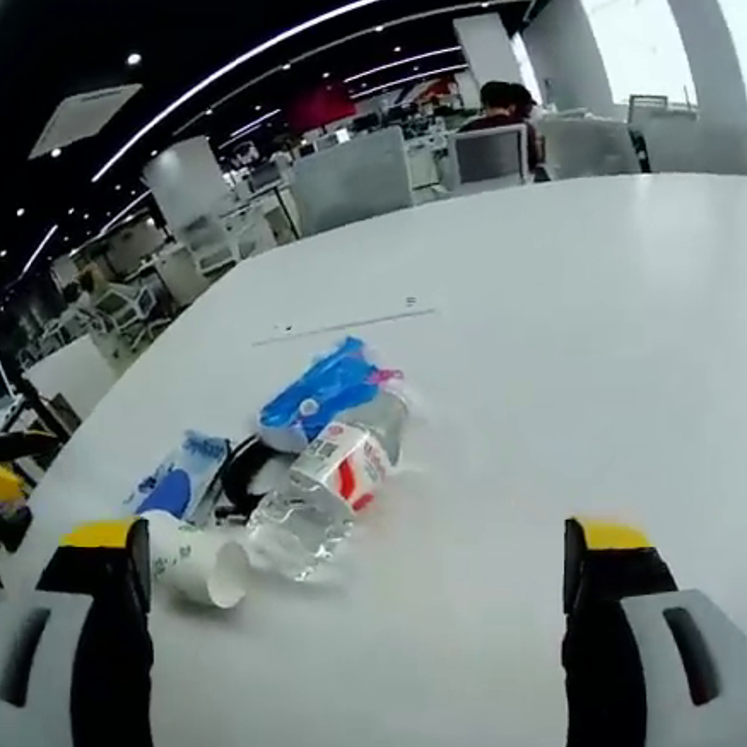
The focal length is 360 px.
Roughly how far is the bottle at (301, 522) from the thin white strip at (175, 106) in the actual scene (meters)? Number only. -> 5.45
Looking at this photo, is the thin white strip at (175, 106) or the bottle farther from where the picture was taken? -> thin white strip
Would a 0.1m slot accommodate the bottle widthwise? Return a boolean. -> True
